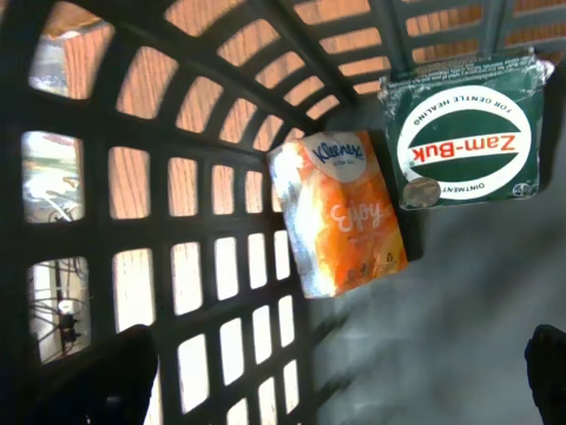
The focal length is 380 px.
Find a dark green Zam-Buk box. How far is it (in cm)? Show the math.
Location: (465, 105)
Opposite edges: (387, 140), (540, 123)
Apparent size = √((540 - 387)² + (140 - 123)²) = 154 px
True size ≈ 6.2 cm
Distance = focal length × true size / apparent size = 380 × 6.2 / 154 = 15.3 cm
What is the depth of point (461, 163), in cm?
17.2
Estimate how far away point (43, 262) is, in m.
0.095
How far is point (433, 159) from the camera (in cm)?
17.2
